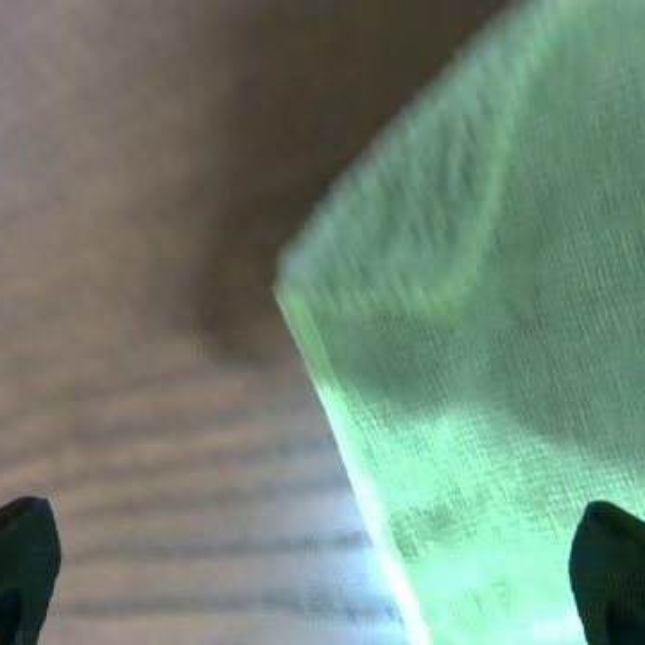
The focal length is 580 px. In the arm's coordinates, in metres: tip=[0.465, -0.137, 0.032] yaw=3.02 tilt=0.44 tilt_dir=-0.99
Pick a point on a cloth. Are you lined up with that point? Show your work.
Cloth: at (577, 287)
Spot straight below the gripper: (353, 456)
Gap right in the picture ≈ 0.044 m
Gap up in the picture ≈ 0.040 m
Picture right, in the arm's axes = (cos(yaw), sin(yaw)) = (cos(3.02), sin(3.02)) = (-0.993, 0.121)
Picture up, in the arm's axes = (-sin(yaw), cos(yaw)) = (-0.121, -0.993)
Move = gap right · picture right + gap up · picture up = 0.044 · (-0.993, 0.121) + 0.040 · (-0.121, -0.993) = (-0.049, -0.034) m
Goal = tip + move = (0.465, -0.137) + (-0.049, -0.034) = (0.416, -0.171) m
Length of the move = √((-0.049)² + (-0.034)²) = 0.060 m
Lined up (within 0.02 m)? 0.060 ≥ 0.02, so no
